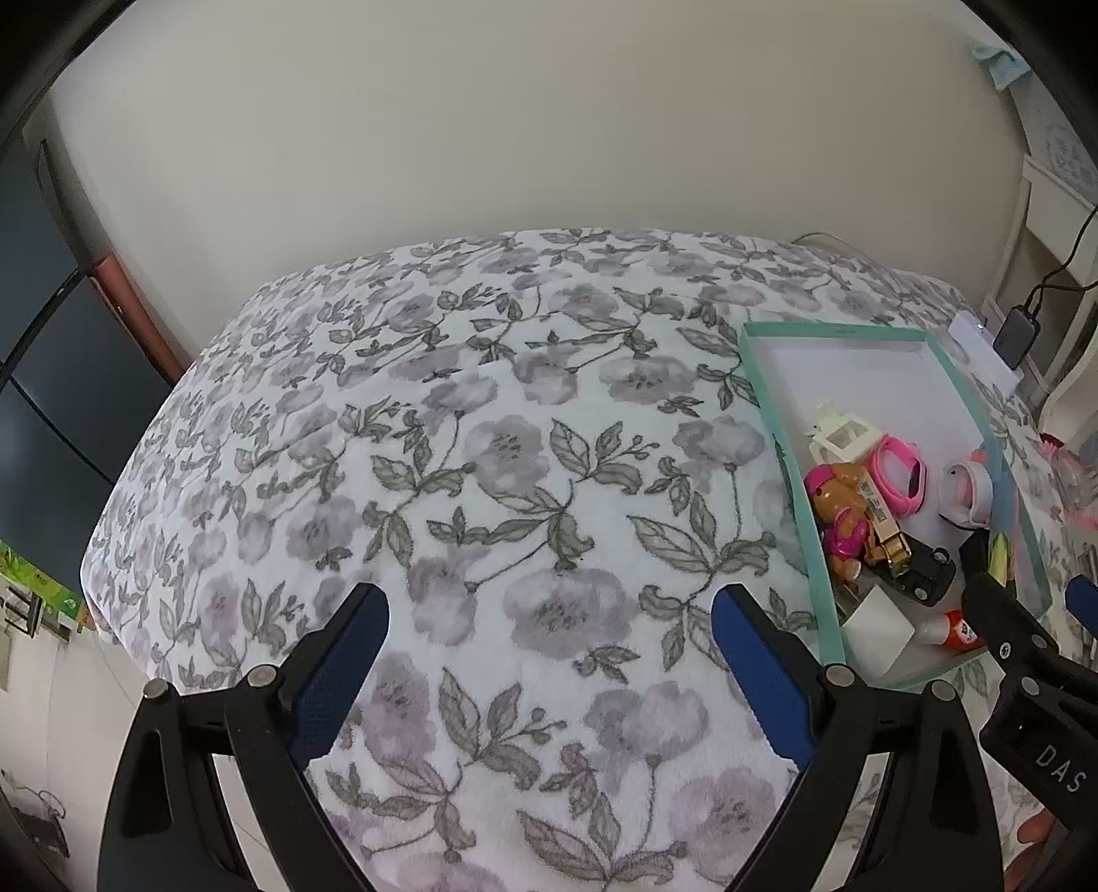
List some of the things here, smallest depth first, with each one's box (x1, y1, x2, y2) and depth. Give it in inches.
white cube: [842, 585, 915, 680]; 6.6 in
teal-rimmed white box: [740, 322, 1052, 688]; 7.1 in
brown toy bear: [804, 463, 885, 583]; 7.6 in
white plastic toy: [808, 401, 884, 464]; 9.6 in

